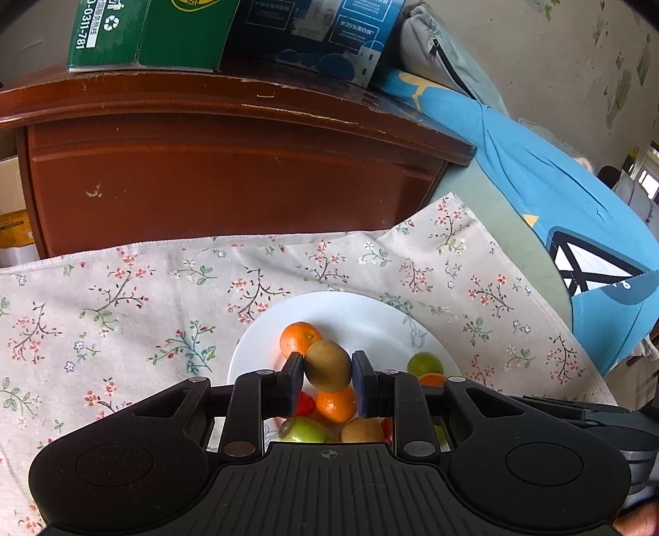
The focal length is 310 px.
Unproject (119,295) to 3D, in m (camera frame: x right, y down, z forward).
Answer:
(-0.175, 0.009, 0.212)

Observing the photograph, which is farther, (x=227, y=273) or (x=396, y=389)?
(x=227, y=273)

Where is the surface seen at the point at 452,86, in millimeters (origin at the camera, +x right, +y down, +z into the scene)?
(181, -293, 361)

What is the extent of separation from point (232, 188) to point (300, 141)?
7.3 cm

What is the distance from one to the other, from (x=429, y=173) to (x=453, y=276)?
0.131 m

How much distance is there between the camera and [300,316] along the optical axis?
0.257m

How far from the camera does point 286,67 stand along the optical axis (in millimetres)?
327

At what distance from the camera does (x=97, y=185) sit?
18.4 centimetres

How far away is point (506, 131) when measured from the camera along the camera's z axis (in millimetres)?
293

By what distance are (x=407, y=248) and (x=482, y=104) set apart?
0.233 metres

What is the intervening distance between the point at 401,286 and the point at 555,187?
0.215 metres

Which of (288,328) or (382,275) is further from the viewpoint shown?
(382,275)

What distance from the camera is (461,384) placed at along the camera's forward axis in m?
0.093

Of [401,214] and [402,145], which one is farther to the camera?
[401,214]

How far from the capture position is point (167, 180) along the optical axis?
21.7cm

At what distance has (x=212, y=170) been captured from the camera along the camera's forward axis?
23.1 cm

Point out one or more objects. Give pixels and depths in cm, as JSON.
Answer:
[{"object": "blue cushion", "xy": [555, 185], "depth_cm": 25.2}, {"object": "blue carton", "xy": [312, 37], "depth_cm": 35.0}, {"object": "flowered cloth", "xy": [123, 297], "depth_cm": 21.3}, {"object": "kiwi", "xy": [328, 365], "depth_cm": 14.2}, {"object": "brown wooden cabinet", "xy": [231, 173], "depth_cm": 24.2}]

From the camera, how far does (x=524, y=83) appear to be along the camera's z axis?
73.1cm
